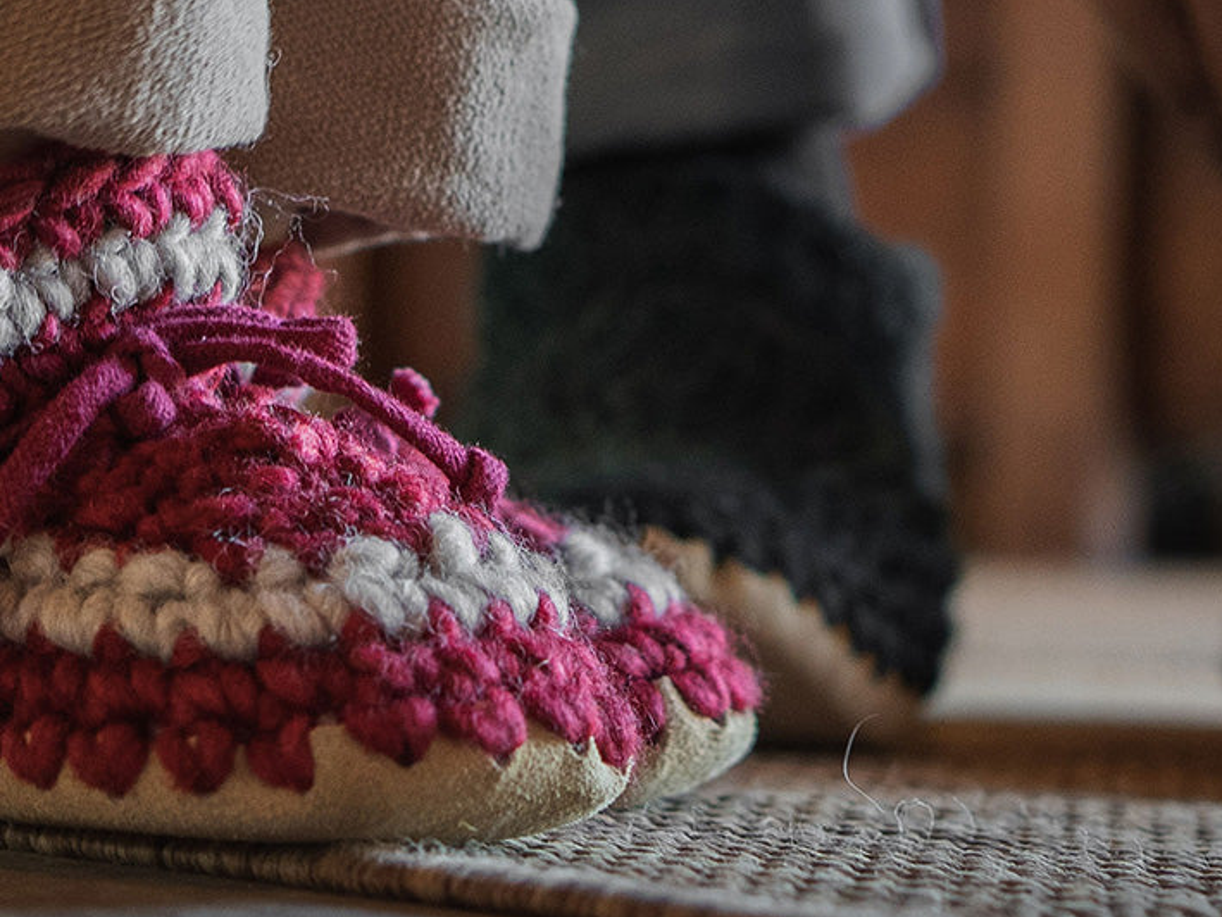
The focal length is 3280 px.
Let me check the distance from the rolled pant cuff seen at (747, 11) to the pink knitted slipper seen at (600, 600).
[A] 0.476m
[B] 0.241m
[B]
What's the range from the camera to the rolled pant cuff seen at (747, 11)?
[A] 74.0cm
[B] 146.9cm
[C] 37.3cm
[A]
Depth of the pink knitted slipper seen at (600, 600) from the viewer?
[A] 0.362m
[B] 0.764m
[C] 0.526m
[C]
